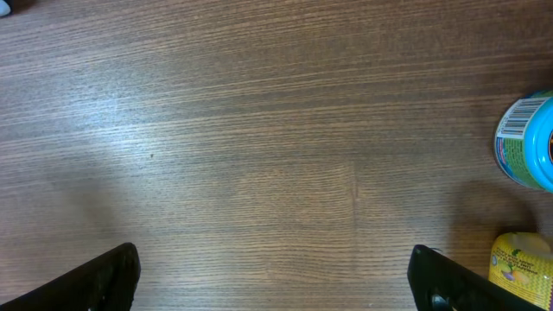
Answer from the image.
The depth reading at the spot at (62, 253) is 26.6cm.
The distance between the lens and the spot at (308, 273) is 23.9cm.
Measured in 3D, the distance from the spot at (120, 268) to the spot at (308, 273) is 18.5cm.
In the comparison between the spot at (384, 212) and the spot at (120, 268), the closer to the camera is the spot at (120, 268).
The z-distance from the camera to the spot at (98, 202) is 25.4cm.
